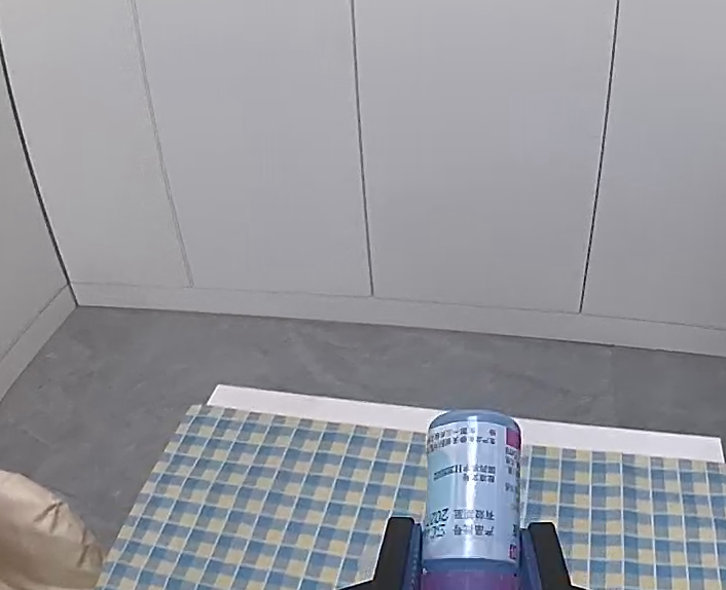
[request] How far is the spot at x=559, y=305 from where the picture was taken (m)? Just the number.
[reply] 1.34
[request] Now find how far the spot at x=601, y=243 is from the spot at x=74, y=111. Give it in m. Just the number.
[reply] 1.22
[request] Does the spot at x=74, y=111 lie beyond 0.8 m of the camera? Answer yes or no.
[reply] Yes
